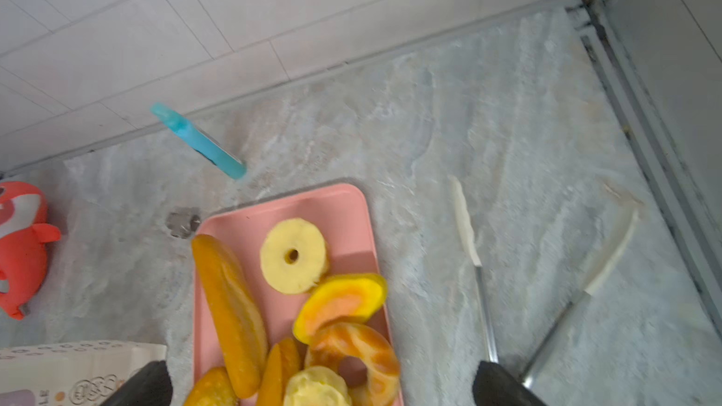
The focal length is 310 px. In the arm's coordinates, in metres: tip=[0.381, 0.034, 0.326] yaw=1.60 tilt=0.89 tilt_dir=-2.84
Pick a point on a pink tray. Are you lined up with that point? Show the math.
Pink tray: pixel (333, 206)
Spot straight below the gripper: (396, 347)
Gap right in the picture: about -0.070 m
Gap up in the picture: about 0.169 m
Picture right, in the arm's axes = (cos(yaw), sin(yaw)) = (cos(1.60), sin(1.60)) = (-0.029, 1.000)
Picture up, in the arm's axes = (-sin(yaw), cos(yaw)) = (-1.000, -0.029)
Move = gap right * picture right + gap up * picture up = -0.070 * (-0.029, 1.000) + 0.169 * (-1.000, -0.029) = (-0.167, -0.075) m
Target = tip + move = (0.381, 0.034) + (-0.167, -0.075) = (0.214, -0.041) m
Distance to move = sqrt((-0.167)^2 + (-0.075)^2) = 0.183 m
Lined up (within 0.02 m)? 0.183 >= 0.02, so no
